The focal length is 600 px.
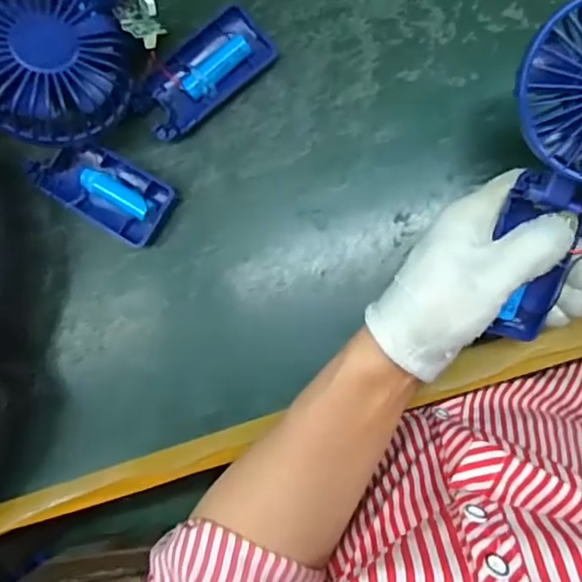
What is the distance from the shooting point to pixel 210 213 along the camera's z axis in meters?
0.41

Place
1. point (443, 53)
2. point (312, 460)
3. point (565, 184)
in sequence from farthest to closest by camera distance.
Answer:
point (443, 53), point (312, 460), point (565, 184)

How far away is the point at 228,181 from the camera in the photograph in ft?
1.33

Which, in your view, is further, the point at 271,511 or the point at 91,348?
the point at 91,348

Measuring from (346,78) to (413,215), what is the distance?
0.10 meters

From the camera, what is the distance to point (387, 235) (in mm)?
386

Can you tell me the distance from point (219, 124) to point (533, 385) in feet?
1.03

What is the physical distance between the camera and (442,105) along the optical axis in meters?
0.38

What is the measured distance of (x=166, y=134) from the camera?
0.40 m

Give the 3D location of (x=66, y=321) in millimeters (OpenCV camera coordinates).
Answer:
(-146, 20, 423)

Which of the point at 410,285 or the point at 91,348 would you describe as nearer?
the point at 410,285

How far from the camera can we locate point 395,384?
32.8cm

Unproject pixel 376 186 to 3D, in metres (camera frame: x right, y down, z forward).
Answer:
(0.058, -0.070, 0.390)

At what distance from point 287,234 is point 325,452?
0.470ft

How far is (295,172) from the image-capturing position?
40.1 centimetres

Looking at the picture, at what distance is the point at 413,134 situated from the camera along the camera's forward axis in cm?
38.6

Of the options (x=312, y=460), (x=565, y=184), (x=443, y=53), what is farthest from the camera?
(x=443, y=53)

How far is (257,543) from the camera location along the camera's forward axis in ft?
1.12

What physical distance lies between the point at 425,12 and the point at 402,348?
22.9 centimetres

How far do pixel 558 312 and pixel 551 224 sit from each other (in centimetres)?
6.3

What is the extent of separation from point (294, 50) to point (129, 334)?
217 mm

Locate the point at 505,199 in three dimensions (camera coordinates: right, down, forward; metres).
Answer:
(0.114, -0.048, 0.304)
